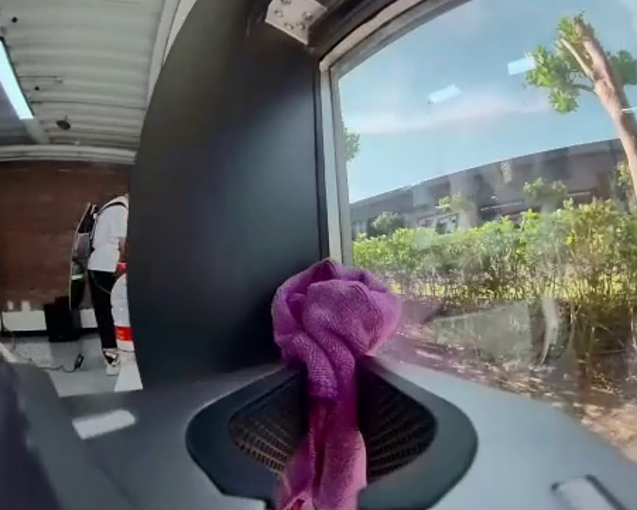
From where the picture was taken, point (315,435) is about 0.07 metres away.
The depth at point (293,356) is 0.08 metres.
Point (369,314) has a depth from the camera of 0.08 metres.
The z-distance from the camera to the cloth at (329,352) is 0.07 metres.
The range from the camera to point (334,139) is 0.16 metres.
